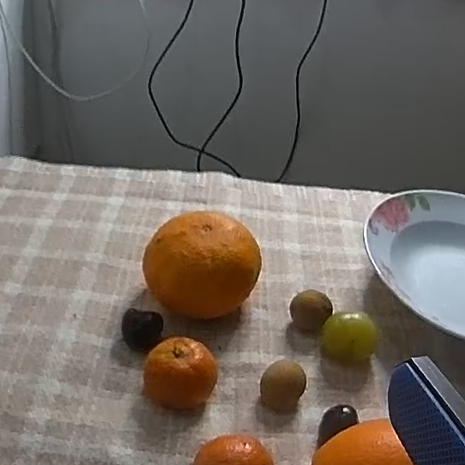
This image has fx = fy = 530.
Does the width of the large orange at pixel [200, 262] exceed 3 cm? True or false? true
From the camera, how far is the white floral plate? Tell me briefly. Approximately 38.0 cm.
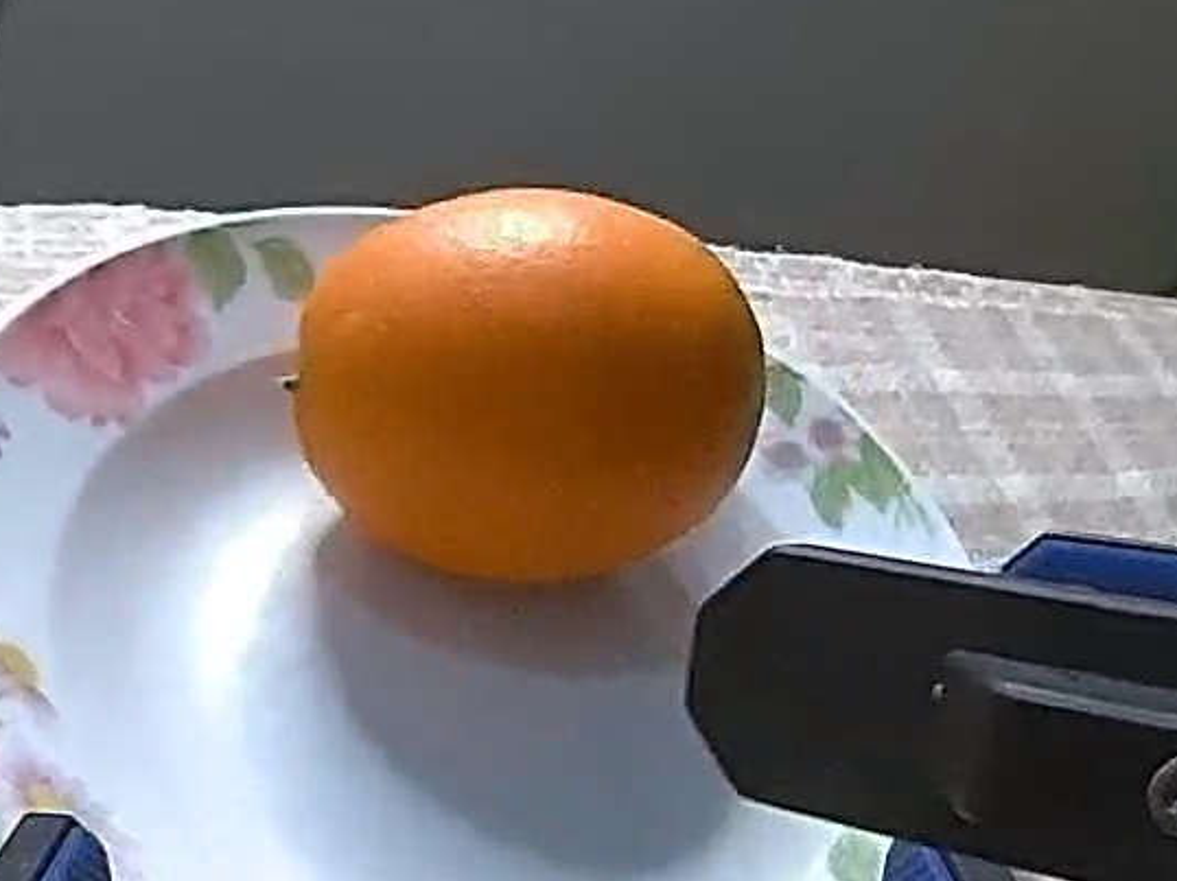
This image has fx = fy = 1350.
Does the width of the big orange at pixel [521, 374] exceed 20 cm? True or false? false
From the camera, how far is the big orange at pixel [521, 374]? Tell me briefly. Approximately 19.5 cm.
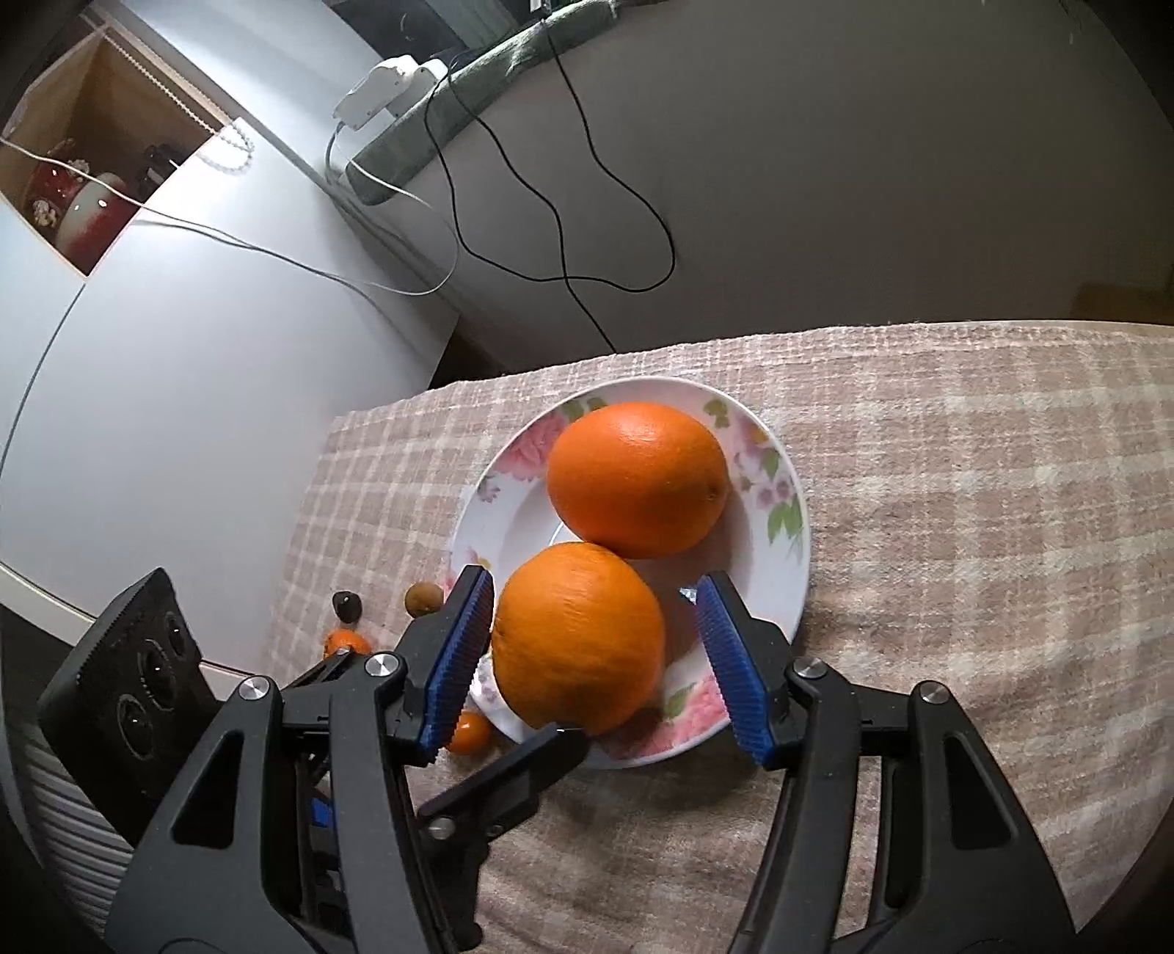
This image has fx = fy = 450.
Does the width of the back orange at pixel [637, 478] exceed 6 cm? True or false? true
From the camera, how far is the flowered plate? Tell me briefly. Approximately 16.5 cm.
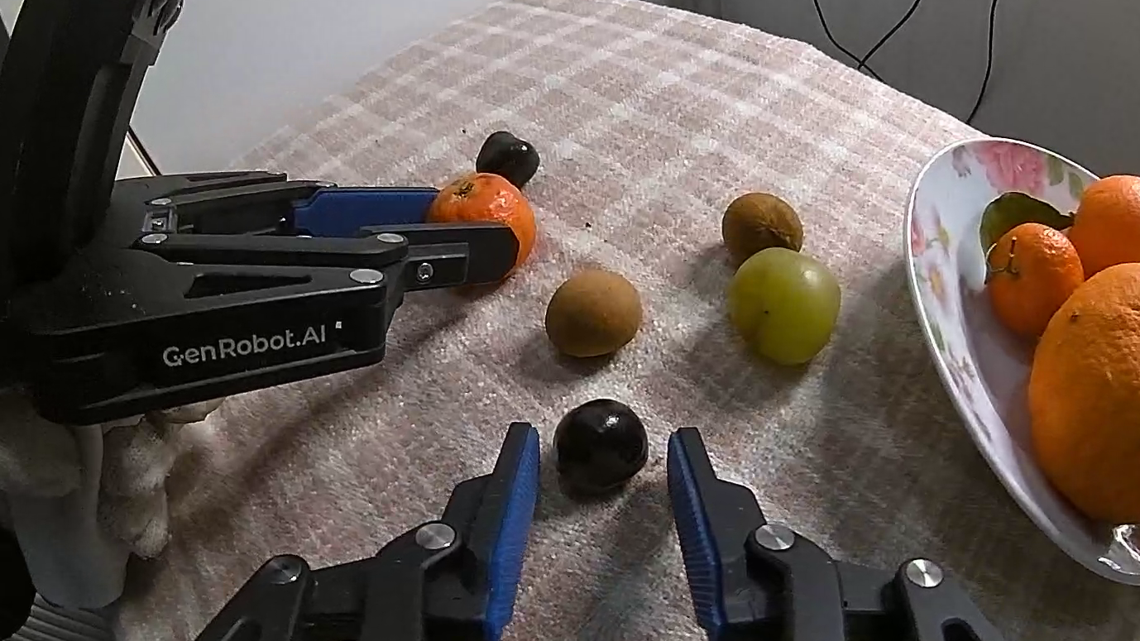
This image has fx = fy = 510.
Does the width of the small dark round fruit at pixel [601, 440] exceed 1 cm? True or false? true
From the camera, how far is the flowered plate? Tell me briefly. Approximately 12.6 cm.
